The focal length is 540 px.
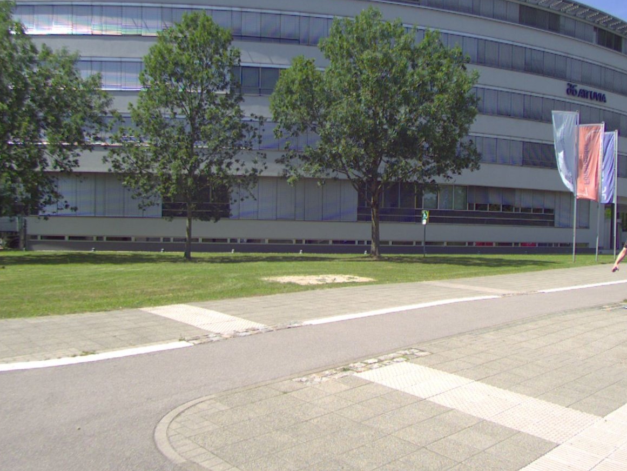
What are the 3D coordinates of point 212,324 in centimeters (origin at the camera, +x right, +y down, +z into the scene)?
(-149, 126, 786)

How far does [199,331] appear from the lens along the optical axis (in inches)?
290

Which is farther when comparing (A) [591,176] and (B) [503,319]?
(A) [591,176]

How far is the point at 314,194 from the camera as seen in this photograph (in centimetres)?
3478

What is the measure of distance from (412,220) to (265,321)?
29410mm

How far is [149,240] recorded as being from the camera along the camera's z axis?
3350 centimetres

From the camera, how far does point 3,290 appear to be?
10.7m

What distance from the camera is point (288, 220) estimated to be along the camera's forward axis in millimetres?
34413

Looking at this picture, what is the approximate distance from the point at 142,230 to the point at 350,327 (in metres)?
28.0

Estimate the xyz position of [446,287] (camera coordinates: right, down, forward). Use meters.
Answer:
(3.24, 1.24, 13.10)

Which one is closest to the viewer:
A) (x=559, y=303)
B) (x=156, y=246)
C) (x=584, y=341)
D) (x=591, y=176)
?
(x=584, y=341)

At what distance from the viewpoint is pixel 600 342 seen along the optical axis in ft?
24.2

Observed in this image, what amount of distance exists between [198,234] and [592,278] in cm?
2302

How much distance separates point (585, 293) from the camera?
42.8 feet

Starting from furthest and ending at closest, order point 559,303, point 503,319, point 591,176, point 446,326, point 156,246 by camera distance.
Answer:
point 156,246 → point 591,176 → point 559,303 → point 503,319 → point 446,326

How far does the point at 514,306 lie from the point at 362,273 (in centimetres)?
612

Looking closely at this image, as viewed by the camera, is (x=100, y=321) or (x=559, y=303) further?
(x=559, y=303)

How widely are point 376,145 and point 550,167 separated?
22.9m

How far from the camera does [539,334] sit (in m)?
7.76

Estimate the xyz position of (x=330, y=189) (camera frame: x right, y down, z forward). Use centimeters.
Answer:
(112, -287, 3501)

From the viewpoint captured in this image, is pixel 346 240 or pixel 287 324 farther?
pixel 346 240

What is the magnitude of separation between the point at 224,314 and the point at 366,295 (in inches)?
147

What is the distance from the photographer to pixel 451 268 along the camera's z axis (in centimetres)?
1893
